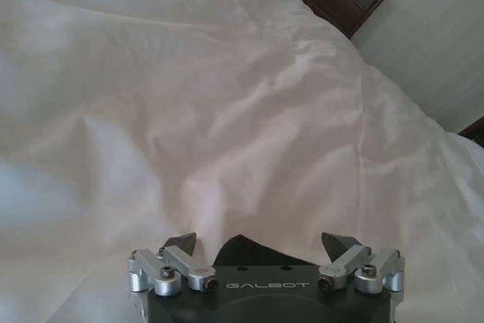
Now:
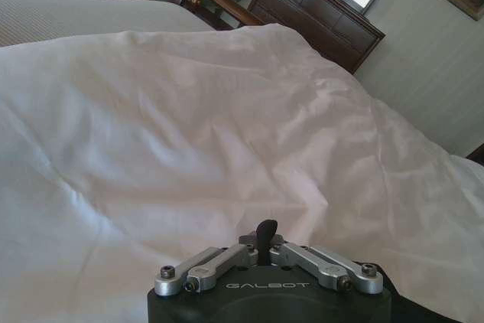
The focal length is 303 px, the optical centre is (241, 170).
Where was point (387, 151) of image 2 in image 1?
[371, 135]
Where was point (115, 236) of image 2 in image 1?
out of view
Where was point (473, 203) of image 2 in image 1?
[466, 196]
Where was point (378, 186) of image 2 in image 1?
[348, 192]
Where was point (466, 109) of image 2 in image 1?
[470, 79]
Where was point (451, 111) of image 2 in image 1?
[454, 80]
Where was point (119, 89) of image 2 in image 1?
out of view
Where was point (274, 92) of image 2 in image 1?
[224, 59]
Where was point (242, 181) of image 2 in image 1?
[115, 211]
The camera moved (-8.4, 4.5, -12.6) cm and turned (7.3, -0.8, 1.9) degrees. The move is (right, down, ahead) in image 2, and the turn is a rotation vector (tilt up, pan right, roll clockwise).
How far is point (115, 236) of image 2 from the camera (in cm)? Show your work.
Match in image 1: out of view, so can't triangulate
Depth by eye ~ 21.0 cm
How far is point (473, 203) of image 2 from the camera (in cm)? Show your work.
Match in image 1: (466, 196)
Lens distortion: small
With the camera's turn undone = (466, 196) rotated by (-7.3, 0.8, -1.9) degrees = (478, 228)
Disparity in y = 228 - 203 = 25 px
Pixels from centre = 228 - 170 = 58 px
Depth = (focal length * move down - pixels from centre * move ahead) / disparity = (303 * 4.5 - 58 * (-12.6)) / 25 = (1363.5 - (-730.8)) / 25 = 2094.3 / 25 = 83.8 cm
